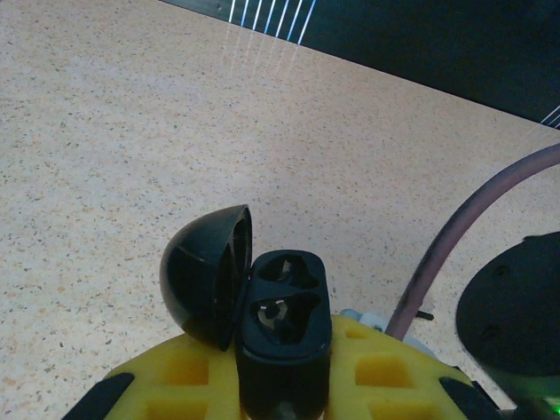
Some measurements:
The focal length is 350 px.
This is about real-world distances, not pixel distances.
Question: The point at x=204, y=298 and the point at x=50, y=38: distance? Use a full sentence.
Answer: The real-world distance between the point at x=204, y=298 and the point at x=50, y=38 is approximately 457 millimetres.

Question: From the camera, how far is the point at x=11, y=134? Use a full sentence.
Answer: The camera is separated from the point at x=11, y=134 by 306 millimetres.

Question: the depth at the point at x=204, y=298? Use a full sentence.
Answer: The z-distance from the camera to the point at x=204, y=298 is 63 millimetres.

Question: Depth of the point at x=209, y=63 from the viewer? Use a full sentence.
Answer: The point at x=209, y=63 has a depth from the camera of 449 millimetres.

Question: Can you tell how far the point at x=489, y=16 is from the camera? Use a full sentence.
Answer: The point at x=489, y=16 lies at roughly 510 millimetres from the camera.

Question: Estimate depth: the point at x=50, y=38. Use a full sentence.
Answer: The point at x=50, y=38 sits 386 millimetres from the camera.

